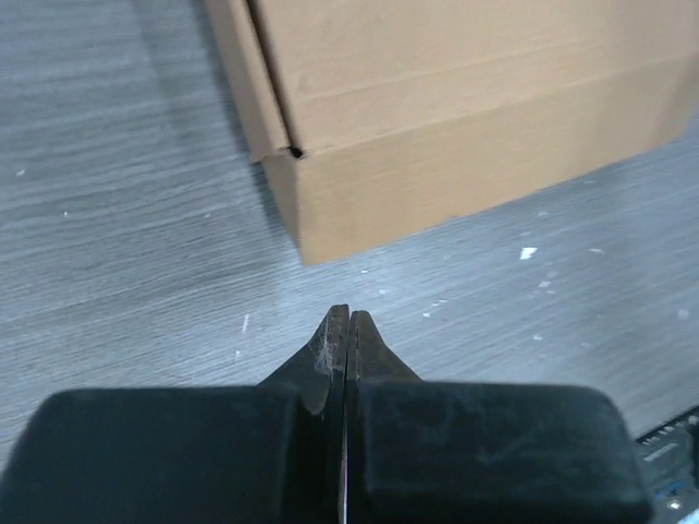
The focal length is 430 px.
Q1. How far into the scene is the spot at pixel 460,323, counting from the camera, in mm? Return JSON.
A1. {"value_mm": 270}

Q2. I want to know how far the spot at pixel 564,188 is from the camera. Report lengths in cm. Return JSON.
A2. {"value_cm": 28.2}

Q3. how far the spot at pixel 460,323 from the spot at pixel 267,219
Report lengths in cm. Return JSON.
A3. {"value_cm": 13.8}

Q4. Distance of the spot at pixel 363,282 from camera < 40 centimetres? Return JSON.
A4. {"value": true}

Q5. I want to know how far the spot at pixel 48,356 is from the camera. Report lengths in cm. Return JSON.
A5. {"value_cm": 18.9}

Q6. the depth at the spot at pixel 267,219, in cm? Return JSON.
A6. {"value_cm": 21.4}

